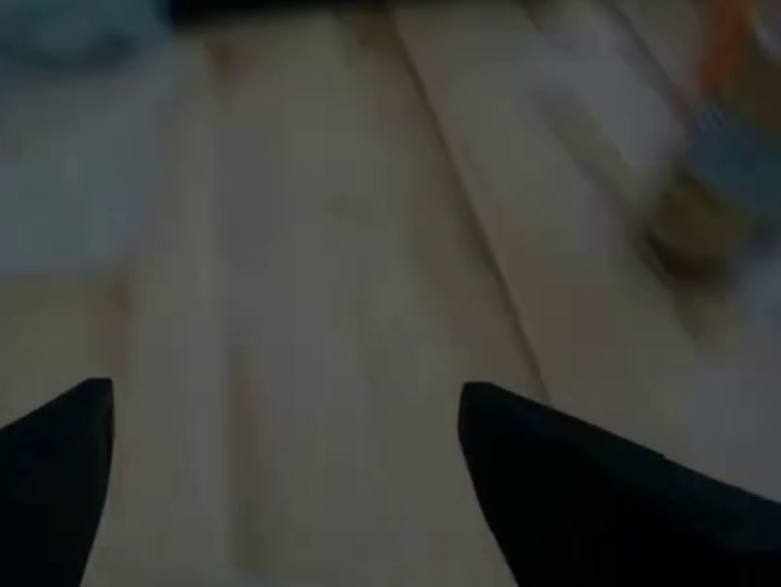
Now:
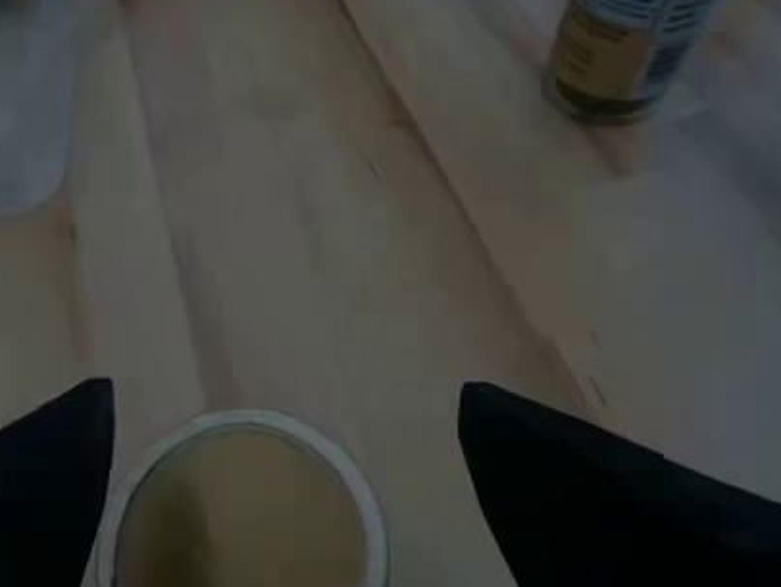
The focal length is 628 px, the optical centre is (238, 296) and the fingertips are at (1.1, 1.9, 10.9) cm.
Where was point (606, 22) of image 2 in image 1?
[708, 189]
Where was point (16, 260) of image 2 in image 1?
[66, 317]
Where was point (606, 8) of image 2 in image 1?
[710, 177]
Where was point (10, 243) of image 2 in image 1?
[66, 297]
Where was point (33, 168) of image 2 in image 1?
[101, 229]
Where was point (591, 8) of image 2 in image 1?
[694, 173]
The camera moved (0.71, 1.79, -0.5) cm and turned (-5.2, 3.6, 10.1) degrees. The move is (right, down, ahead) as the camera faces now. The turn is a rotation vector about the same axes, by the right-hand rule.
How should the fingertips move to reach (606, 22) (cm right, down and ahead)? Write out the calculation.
In image 1: (708, 189)
Lens distortion: small
With the camera's turn undone = (708, 189) rotated by (5.2, -3.6, -10.1) degrees = (630, 59)
Parallax in y = 59 - 22 = 37 px
Pixels from centre = 59 - 296 = -237 px
Depth = (focal length × move down - pixels from centre × move ahead) / parallax = (628 × 1.79 - (-237) × (-0.5)) / 37 = (1124.12 - 118.5) / 37 = 1005.62 / 37 = 27.2 cm
Right of the camera ≈ 16.2 cm
Down from the camera ≈ -12.1 cm
Offset = (right, down, depth) - fingertips = (16.2, -12.1, 27.2) - (1.1, 1.9, 10.9) = (15.1, -14.0, 16.3) cm
Between the fingers? no
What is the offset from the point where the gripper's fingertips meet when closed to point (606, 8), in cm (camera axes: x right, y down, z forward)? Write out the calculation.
In image 1: (710, 177)
Lens distortion: small
With the camera's turn undone = (710, 177) rotated by (5.2, -3.6, -10.1) degrees = (631, 46)
Parallax in y = 46 - 8 = 38 px
Pixels from centre = 46 - 296 = -250 px
Depth = (focal length × move down - pixels from centre × move ahead) / parallax = (628 × 1.79 - (-250) × (-0.5)) / 38 = (1124.12 - 125) / 38 = 999.12 / 38 = 26.3 cm
Right of the camera ≈ 15.7 cm
Down from the camera ≈ -12.2 cm
Offset = (right, down, depth) - fingertips = (15.7, -12.2, 26.3) - (1.1, 1.9, 10.9) = (14.6, -14.1, 15.4) cm
Between the fingers? no
